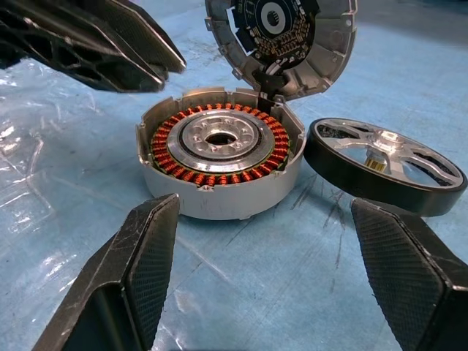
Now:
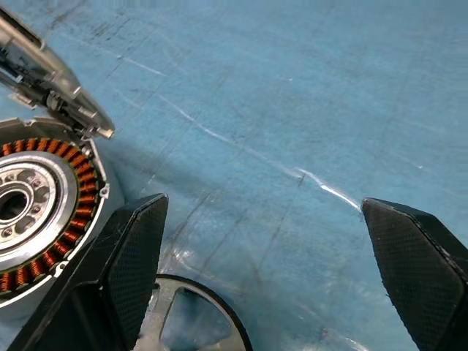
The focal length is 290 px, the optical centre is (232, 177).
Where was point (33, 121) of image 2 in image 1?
[233, 91]
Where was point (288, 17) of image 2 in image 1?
[406, 74]
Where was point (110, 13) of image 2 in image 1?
hidden
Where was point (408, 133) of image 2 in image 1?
out of view
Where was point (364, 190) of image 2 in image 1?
out of view
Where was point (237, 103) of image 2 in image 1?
[374, 119]
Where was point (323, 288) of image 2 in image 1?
out of view
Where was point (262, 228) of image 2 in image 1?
hidden
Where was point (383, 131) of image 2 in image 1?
out of view
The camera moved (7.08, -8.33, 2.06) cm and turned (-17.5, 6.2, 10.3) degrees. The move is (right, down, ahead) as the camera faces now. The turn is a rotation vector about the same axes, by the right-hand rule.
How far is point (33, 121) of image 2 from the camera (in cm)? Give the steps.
In image 1: (233, 91)
Lens distortion: small
Corrected for the turn = (233, 91) rotated by (17.5, -6.2, -10.3) degrees = (172, -15)
Shift in x = 172 − 33 = 139 px
Pixels from centre = 172 − 232 = -60 px
Depth = (focal length × move right − pixels from centre × move ahead) / shift = (290 × 7.08 − (-60) × 2.06) / 139 = (2053.2 − (-123.6)) / 139 = 2176.8 / 139 = 15.7 cm
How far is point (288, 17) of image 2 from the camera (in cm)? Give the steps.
In image 1: (406, 74)
Lens distortion: small
Corrected for the turn = (406, 74) rotated by (17.5, -6.2, -10.3) degrees = (362, -64)
Shift in y = -64 − 17 = -81 px
Pixels from centre = -64 − 177 = -241 px
Depth = (focal length × move down − pixels from centre × move ahead) / shift = (290 × (-8.33) − (-241) × 2.06) / (-81) = (-2415.7 − (-496.46)) / (-81) = -1919.24 / (-81) = 23.7 cm
